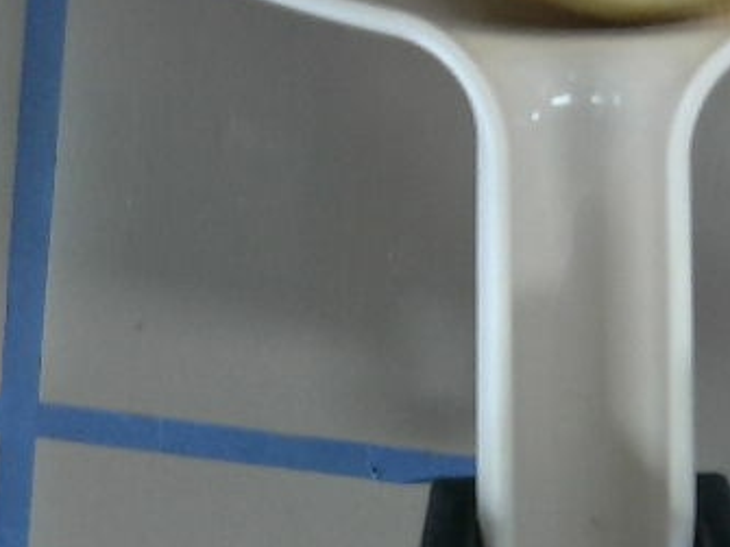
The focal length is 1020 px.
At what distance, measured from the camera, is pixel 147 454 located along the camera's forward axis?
0.277 m

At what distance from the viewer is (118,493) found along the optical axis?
0.917ft

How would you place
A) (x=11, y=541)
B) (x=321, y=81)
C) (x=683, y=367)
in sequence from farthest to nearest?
1. (x=11, y=541)
2. (x=321, y=81)
3. (x=683, y=367)

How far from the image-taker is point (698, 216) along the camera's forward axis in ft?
0.834

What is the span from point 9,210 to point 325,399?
0.092 metres

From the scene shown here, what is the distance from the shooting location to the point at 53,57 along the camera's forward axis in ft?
0.868

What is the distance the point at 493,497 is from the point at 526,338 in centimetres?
2.2

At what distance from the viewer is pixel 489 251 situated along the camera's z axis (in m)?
0.137

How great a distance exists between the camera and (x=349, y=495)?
0.274 meters

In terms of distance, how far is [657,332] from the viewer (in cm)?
13.4

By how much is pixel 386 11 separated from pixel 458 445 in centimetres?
15.5

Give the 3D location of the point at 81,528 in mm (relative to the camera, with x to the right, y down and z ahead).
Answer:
(-74, 68, 282)

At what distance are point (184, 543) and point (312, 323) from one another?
0.228 feet

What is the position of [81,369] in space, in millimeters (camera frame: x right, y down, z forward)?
(-72, 25, 275)

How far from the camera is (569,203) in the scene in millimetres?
143

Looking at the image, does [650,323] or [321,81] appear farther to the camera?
[321,81]

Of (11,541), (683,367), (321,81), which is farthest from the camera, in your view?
(11,541)

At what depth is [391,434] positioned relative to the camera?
0.270 metres

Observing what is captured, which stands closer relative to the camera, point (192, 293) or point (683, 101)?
point (683, 101)

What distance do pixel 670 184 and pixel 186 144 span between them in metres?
0.157

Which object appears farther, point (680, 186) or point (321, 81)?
point (321, 81)

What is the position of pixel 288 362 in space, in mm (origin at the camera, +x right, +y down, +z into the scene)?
(-19, 23, 270)
